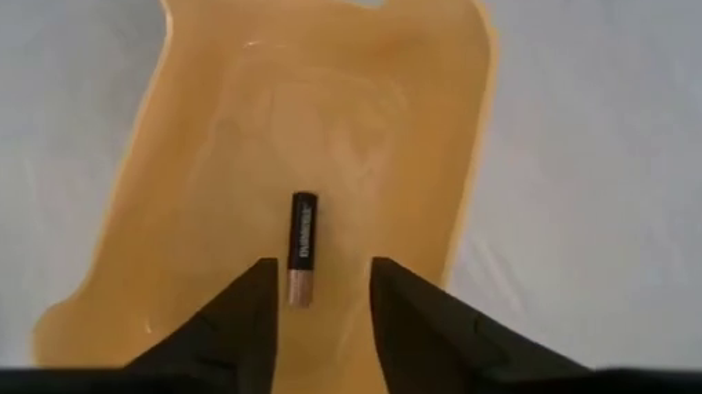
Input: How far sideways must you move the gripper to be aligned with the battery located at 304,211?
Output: left by 3 mm
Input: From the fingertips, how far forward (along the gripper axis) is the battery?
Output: 65 mm
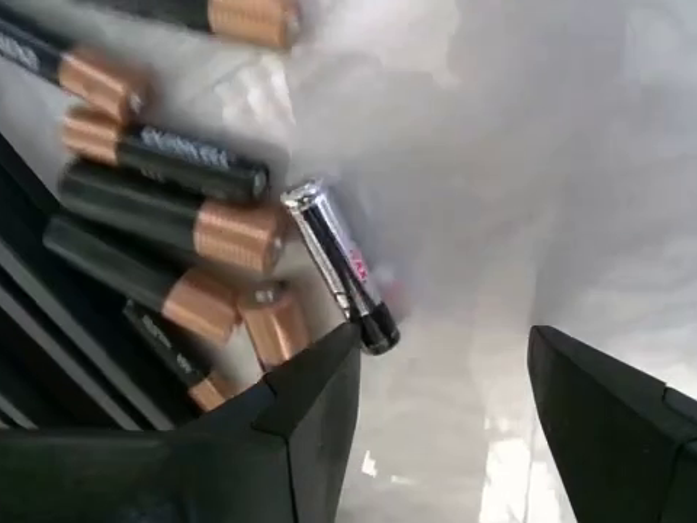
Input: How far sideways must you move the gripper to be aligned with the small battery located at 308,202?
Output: left by 26 mm
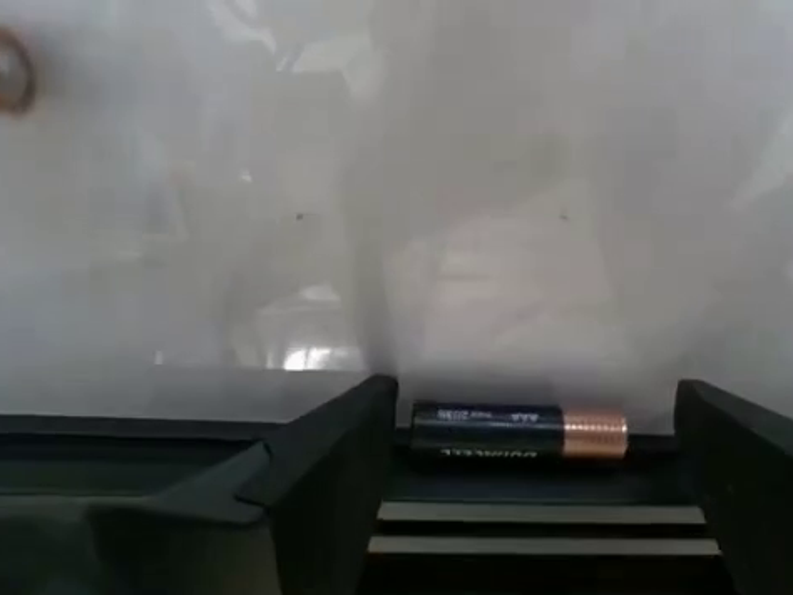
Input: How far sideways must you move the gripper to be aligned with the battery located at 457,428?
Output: left by 12 mm
